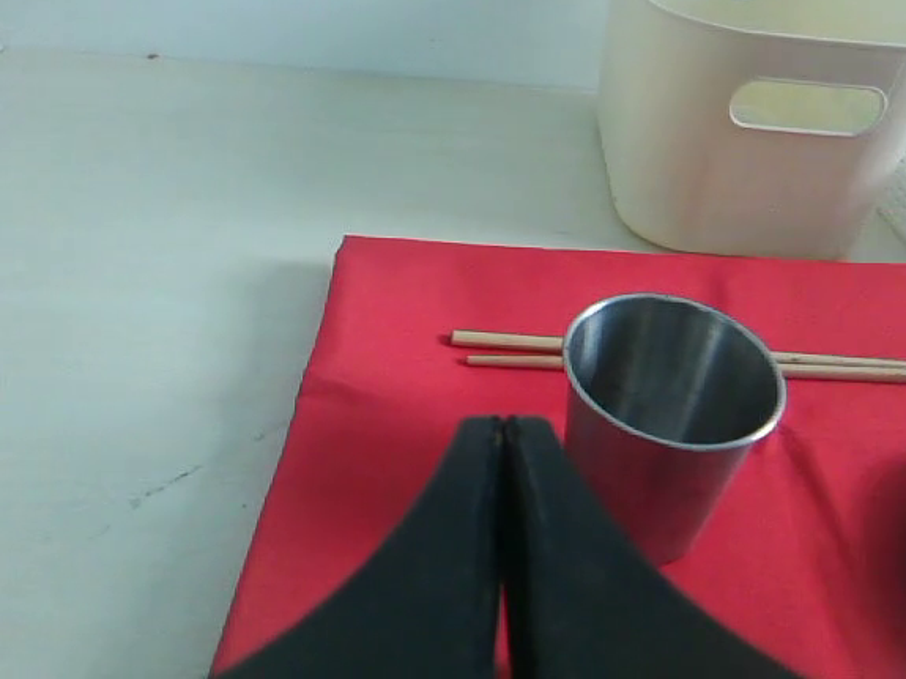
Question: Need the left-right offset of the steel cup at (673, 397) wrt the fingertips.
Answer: Around 6.7 centimeters right.

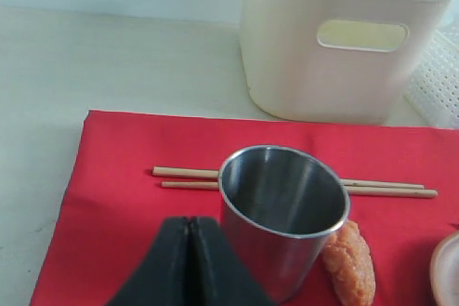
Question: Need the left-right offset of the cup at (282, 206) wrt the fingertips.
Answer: Around 6.4 centimeters right.

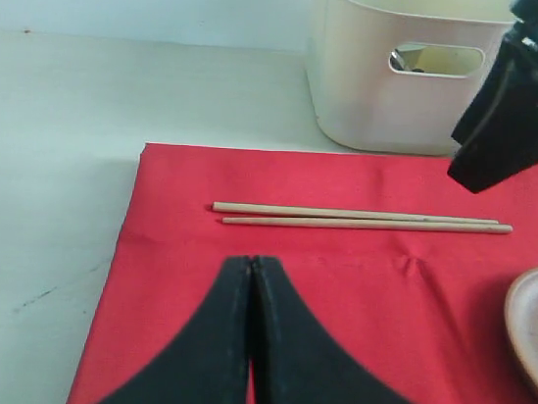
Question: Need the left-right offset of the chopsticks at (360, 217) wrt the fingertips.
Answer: Around 8.5 centimeters right.

